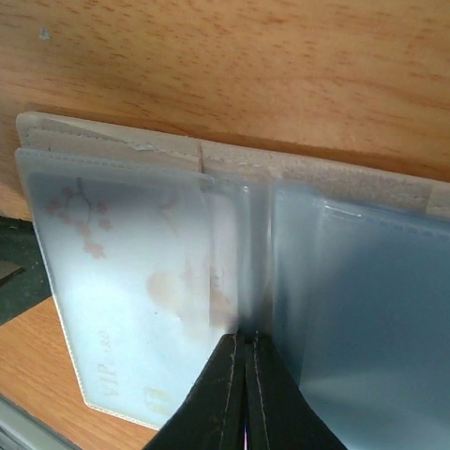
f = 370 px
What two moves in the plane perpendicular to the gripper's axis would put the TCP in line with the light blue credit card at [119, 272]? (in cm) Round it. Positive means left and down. (3, -2)
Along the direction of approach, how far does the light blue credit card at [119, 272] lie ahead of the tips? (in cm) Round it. 1
